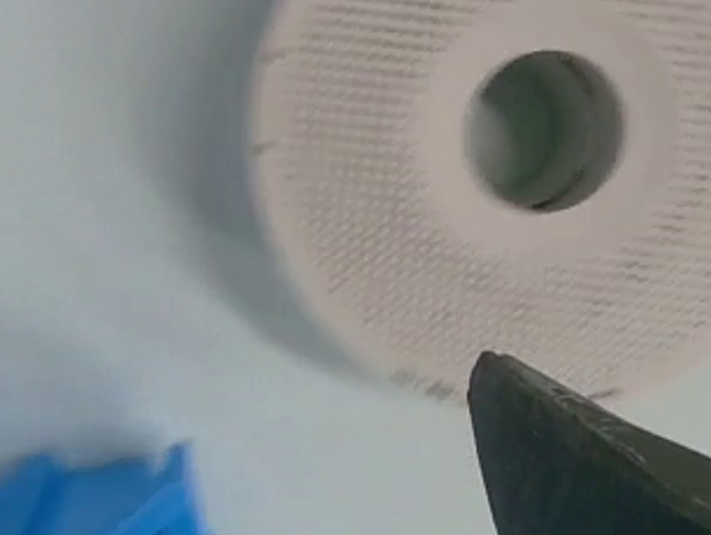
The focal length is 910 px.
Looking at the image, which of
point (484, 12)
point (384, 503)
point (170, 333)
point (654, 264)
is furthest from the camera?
point (384, 503)

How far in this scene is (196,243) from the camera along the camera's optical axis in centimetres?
37.1

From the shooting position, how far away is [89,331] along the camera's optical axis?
0.37 m

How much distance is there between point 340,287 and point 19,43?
162mm

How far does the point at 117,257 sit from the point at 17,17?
0.341 feet

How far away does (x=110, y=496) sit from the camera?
0.34m

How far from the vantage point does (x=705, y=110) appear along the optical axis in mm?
326

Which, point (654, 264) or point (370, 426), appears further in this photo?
point (370, 426)

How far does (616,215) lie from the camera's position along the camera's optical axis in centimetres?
32.7

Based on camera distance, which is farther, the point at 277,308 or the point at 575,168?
the point at 277,308

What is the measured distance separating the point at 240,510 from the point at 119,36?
0.681 ft

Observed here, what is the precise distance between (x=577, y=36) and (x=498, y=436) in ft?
0.68

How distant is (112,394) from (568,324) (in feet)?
0.61

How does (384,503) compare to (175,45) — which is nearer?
(175,45)

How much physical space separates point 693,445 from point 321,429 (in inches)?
6.45

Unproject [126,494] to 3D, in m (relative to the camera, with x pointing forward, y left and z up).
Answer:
(0.334, 0.086, -0.086)

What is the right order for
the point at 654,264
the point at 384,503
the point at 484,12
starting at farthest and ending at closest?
1. the point at 384,503
2. the point at 654,264
3. the point at 484,12

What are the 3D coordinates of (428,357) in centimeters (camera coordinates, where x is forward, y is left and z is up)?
(32.4, -2.4, -3.1)

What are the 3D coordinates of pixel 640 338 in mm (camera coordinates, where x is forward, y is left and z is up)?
(335, -98, -25)

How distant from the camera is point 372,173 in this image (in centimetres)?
31.1

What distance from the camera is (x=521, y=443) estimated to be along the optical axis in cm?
13.2

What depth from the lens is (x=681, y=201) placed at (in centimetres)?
33.0

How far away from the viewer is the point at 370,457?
39.9 cm
